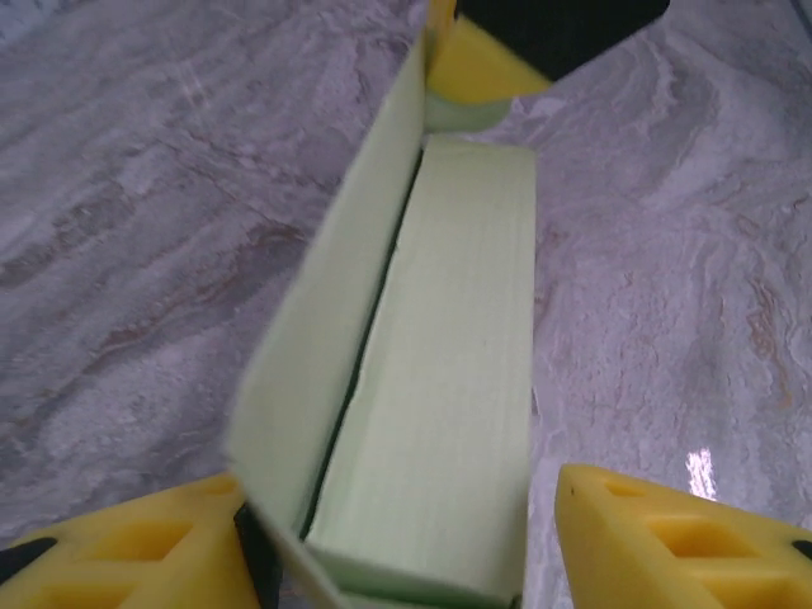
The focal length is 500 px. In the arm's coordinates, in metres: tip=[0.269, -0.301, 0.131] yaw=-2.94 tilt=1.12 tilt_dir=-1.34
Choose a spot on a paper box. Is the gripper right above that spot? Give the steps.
Paper box: at (444, 355)
Where the gripper would land: (419, 492)
Gap right in the picture ≈ 0.007 m
Gap up in the picture ≈ 0.027 m
Picture right, in the arm's axes = (cos(yaw), sin(yaw)) = (cos(-2.94), sin(-2.94)) = (-0.980, -0.200)
Picture up, in the arm's axes = (-sin(yaw), cos(yaw)) = (0.200, -0.980)
Move = gap right * picture right + gap up * picture up = 0.007 * (-0.980, -0.200) + 0.027 * (0.200, -0.980) = (-0.001, -0.028) m
New position = tip + move = (0.269, -0.301) + (-0.001, -0.028) = (0.268, -0.329) m
Distance to move = sqrt((-0.001)^2 + (-0.028)^2) = 0.028 m
Lined up (within 0.02 m)? 0.028 >= 0.02, so no
